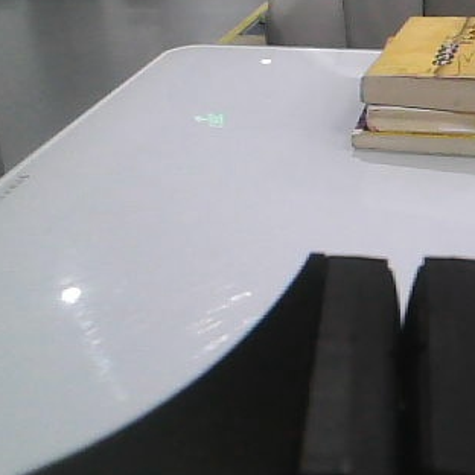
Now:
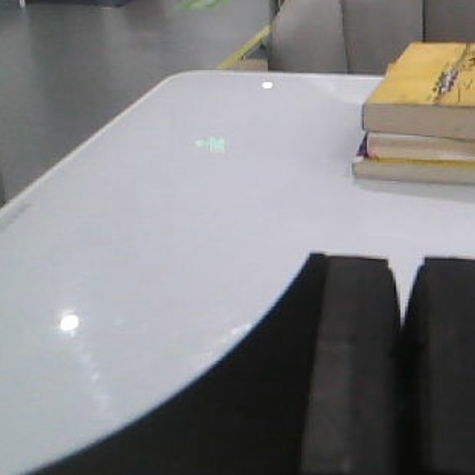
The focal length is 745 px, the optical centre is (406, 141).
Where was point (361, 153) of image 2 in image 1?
[360, 125]
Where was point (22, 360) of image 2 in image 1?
[22, 327]
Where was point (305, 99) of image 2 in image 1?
[304, 73]
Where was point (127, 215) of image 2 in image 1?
[126, 186]
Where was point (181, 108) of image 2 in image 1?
[180, 81]
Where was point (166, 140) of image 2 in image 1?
[165, 113]
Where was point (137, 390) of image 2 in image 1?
[138, 356]
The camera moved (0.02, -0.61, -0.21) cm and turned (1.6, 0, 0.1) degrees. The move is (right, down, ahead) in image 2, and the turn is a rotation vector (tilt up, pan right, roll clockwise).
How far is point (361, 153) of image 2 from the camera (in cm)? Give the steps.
Same point in image 1: (360, 125)
Lens distortion: small
Corrected for the turn = (360, 125) rotated by (-1.6, 0, -0.1) degrees = (360, 146)
Shift in y = 146 − 153 = -7 px, too small to triangulate
Depth ≈ 64.2 cm
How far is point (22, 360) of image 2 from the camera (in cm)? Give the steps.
Same point in image 1: (22, 327)
Lens distortion: small
Corrected for the turn = (22, 327) rotated by (-1.6, 0, -0.1) degrees = (19, 350)
Shift in y = 350 − 360 = -10 px
Pixels from centre = 350 − 141 = 209 px
Depth = (focal length × move down − pixels from centre × move ahead) ÷ shift = (745 × (-0.61) − 209 × (-0.21)) ÷ (-10) = (-454.45 − (-43.89)) ÷ (-10) = -410.56 ÷ (-10) = 41.1 cm
